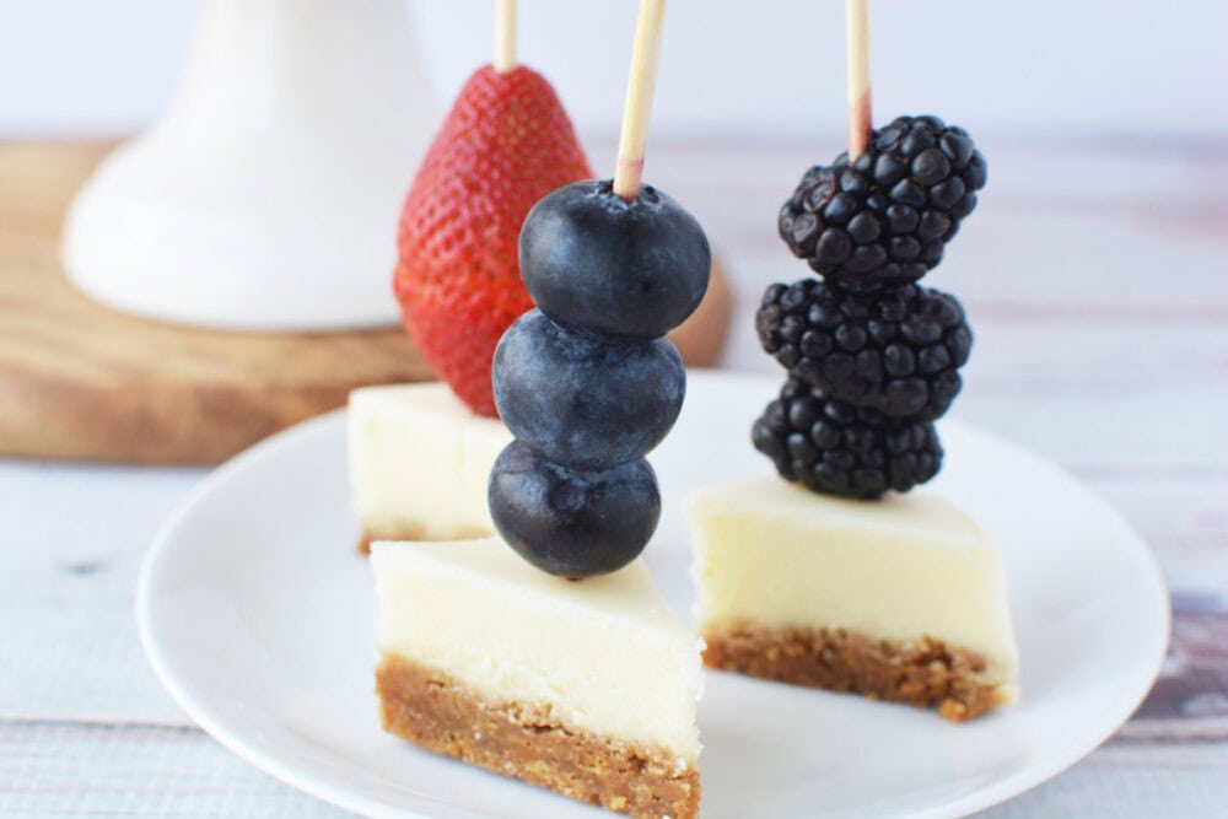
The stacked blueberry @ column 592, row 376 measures 1.9 cm across.
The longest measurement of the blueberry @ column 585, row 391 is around 1.9 cm.
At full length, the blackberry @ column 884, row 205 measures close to 2.2 cm.
